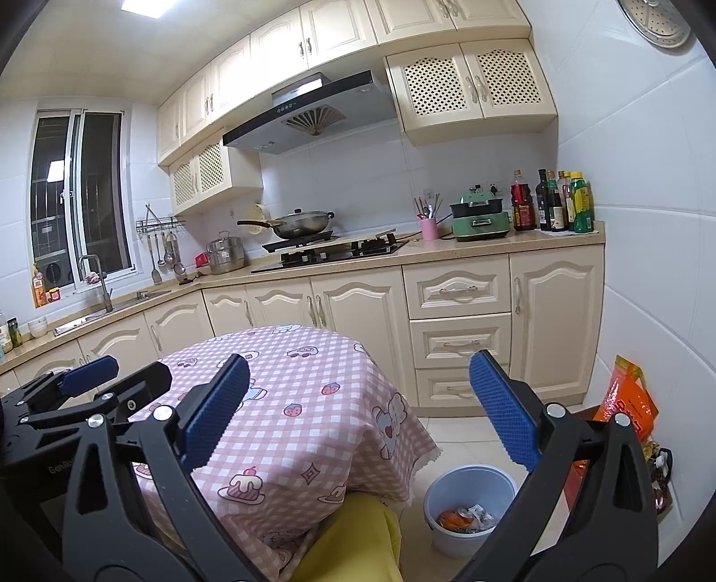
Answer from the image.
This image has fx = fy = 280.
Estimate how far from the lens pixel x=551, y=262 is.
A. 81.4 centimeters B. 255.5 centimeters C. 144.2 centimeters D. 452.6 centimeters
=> A. 81.4 centimeters
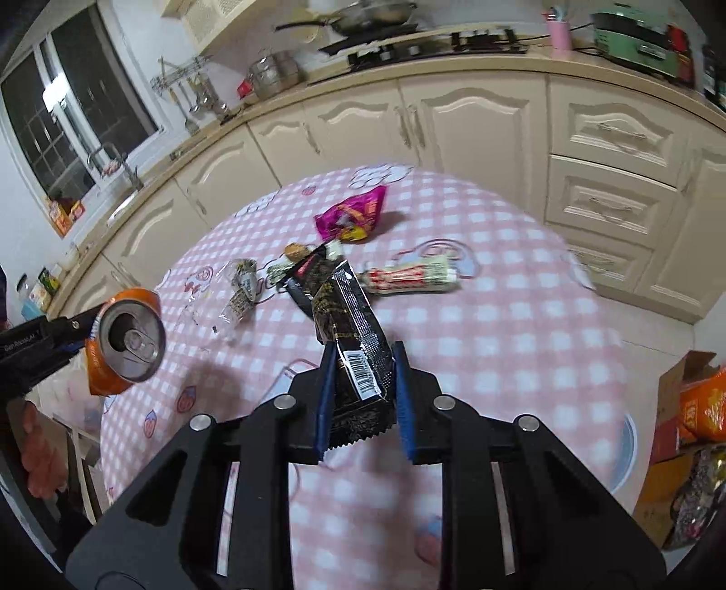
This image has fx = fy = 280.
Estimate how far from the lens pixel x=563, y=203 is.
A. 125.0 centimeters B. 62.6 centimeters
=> B. 62.6 centimeters
